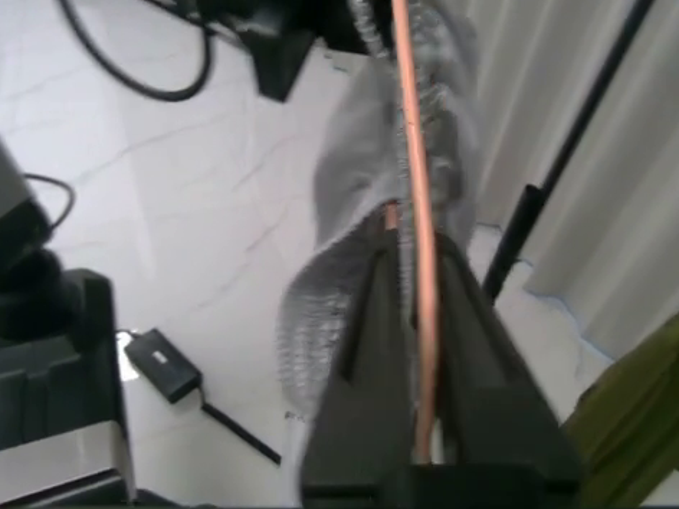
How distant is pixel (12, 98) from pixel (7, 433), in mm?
2152 mm
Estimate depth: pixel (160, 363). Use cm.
121.2 cm
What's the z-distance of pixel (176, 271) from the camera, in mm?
1489 mm
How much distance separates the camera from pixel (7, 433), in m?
0.454 m
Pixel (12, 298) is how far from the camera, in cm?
48.2 cm
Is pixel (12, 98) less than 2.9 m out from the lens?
yes
